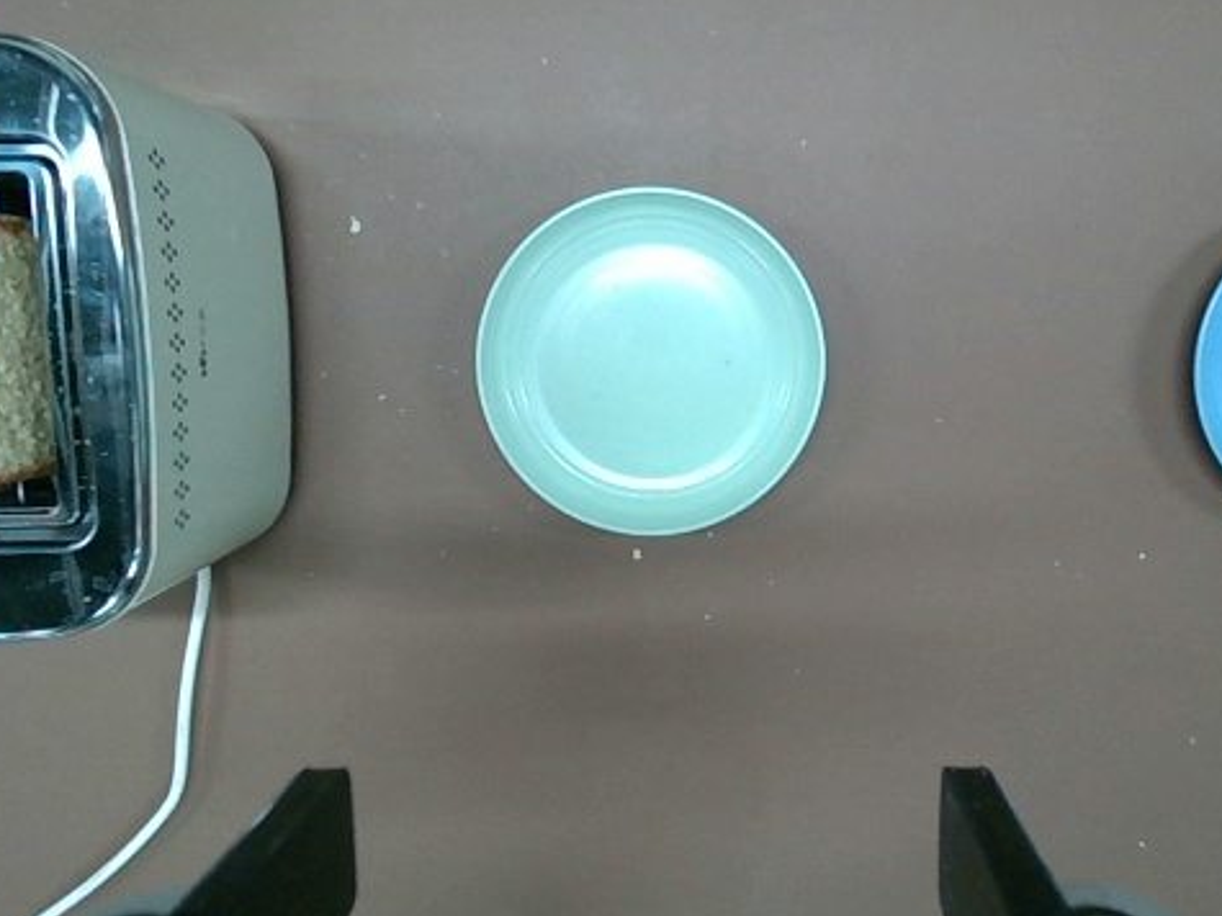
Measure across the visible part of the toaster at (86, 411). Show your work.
Actual size ≈ 23.2 cm
Opposite edges: (86, 65), (86, 626)
Size in pixels = 626 - 65 = 561 px
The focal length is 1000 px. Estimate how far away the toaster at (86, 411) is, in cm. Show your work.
Depth = focal length * actual size / size in pixels = 1000 * 23.2 / 561 = 41.4 cm
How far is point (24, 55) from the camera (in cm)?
38.8
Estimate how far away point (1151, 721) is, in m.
0.634
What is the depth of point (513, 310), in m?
0.569
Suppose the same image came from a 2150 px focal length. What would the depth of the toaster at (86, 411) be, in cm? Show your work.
Depth = focal length * actual size / size in pixels = 2150 * 23.2 / 561 = 88.9 cm
